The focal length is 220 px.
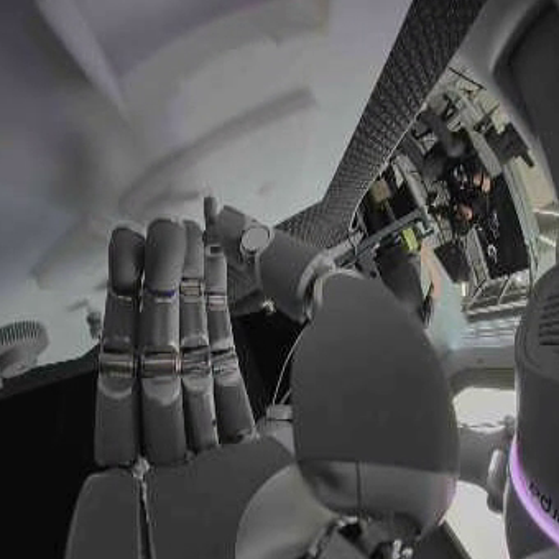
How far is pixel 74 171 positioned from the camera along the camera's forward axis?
0.194 ft

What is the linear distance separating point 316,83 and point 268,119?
29 millimetres

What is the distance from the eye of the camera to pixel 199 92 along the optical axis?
0.071 m

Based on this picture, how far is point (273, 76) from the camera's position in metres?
0.083

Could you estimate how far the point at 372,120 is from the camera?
0.541 feet

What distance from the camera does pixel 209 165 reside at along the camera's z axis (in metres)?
0.109

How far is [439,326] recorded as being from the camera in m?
2.856

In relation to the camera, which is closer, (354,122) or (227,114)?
(227,114)

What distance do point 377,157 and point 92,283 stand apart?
1.002 ft

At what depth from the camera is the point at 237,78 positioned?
0.245ft

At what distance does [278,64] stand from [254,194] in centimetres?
9.0

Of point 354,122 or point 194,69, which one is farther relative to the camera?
point 354,122

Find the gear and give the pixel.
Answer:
(13, 349)

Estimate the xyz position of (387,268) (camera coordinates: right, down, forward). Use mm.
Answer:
(640, -61, 1236)

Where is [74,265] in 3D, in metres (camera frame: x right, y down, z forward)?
(-0.122, -0.011, 0.097)

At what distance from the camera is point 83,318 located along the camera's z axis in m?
0.153

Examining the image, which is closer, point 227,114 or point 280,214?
point 227,114
